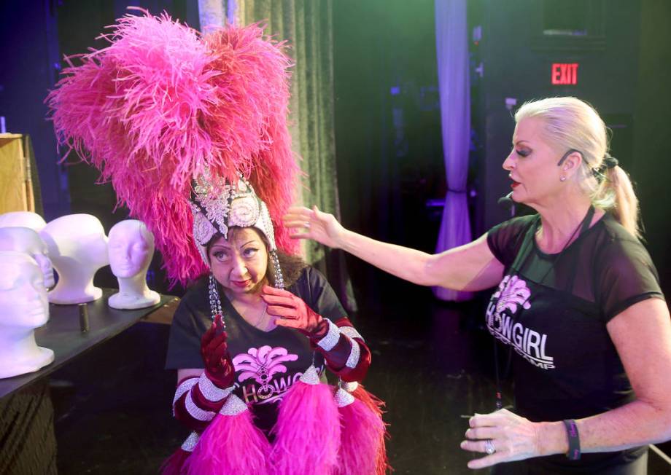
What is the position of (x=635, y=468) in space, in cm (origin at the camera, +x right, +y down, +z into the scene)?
(71, 54, 133)

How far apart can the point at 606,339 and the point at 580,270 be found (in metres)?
0.16

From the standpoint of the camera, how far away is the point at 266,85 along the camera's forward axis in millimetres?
1354

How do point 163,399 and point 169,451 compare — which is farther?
point 163,399

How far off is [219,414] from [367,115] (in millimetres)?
4697

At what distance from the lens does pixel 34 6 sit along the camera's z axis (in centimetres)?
431

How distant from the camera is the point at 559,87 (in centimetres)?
473

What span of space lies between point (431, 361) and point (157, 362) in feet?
5.58

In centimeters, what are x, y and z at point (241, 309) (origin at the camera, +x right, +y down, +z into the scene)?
(-24, 19, 147)

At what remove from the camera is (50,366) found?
1795 millimetres

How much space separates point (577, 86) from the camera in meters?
4.76

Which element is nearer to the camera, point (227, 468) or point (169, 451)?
point (227, 468)

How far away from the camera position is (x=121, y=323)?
2285 millimetres

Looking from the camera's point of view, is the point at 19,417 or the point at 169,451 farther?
the point at 169,451

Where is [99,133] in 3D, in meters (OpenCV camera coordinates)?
(-0.54, -0.24, 1.29)

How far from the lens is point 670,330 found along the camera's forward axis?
3.76 feet

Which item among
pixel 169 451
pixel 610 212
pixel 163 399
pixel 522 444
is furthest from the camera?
pixel 163 399

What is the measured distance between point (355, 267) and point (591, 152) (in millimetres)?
4542

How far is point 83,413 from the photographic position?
2803 millimetres

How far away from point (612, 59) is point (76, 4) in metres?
4.34

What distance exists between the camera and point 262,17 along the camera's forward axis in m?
3.80

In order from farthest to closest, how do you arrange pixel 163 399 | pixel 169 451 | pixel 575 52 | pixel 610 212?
pixel 575 52 → pixel 163 399 → pixel 169 451 → pixel 610 212

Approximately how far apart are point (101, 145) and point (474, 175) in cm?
417
